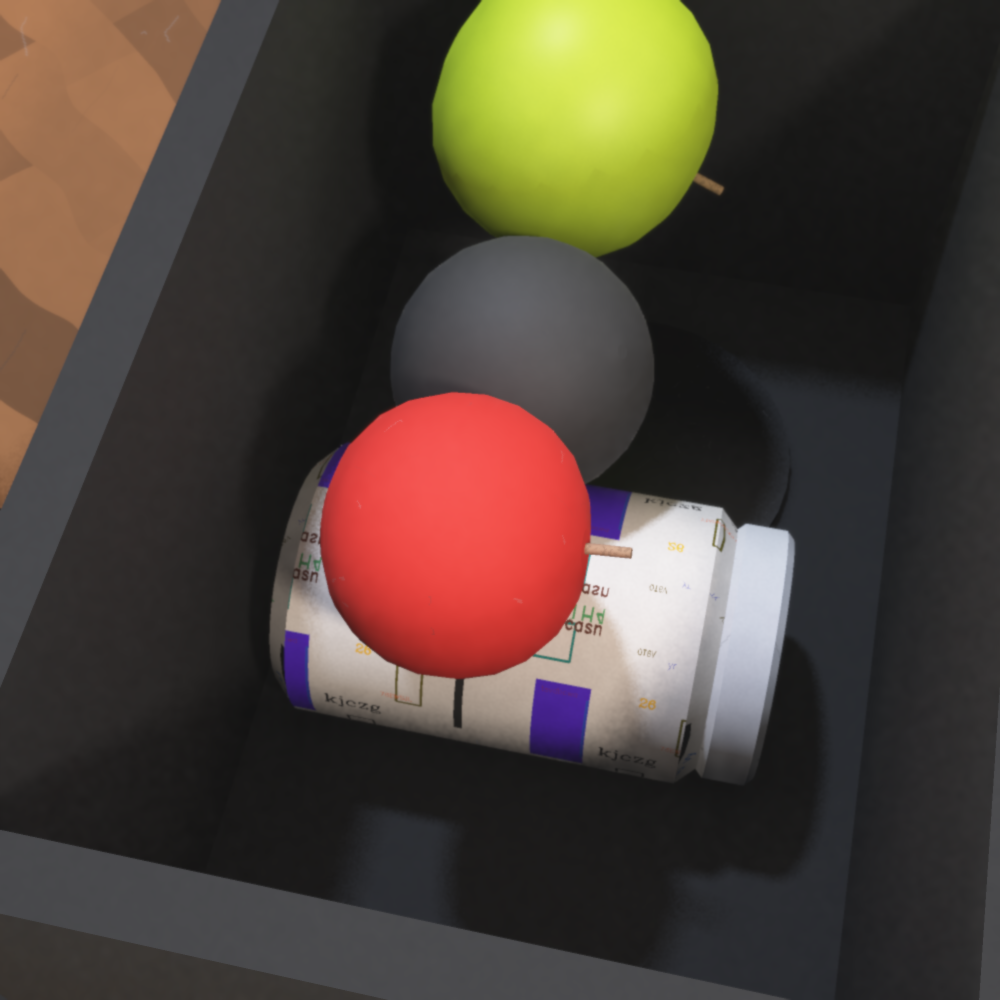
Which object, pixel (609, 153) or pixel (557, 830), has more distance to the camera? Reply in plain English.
Pixel (557, 830) is further.
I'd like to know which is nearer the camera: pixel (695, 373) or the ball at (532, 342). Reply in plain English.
The ball at (532, 342) is nearer the lens.
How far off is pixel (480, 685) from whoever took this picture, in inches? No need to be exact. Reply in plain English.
Maybe 16 inches.
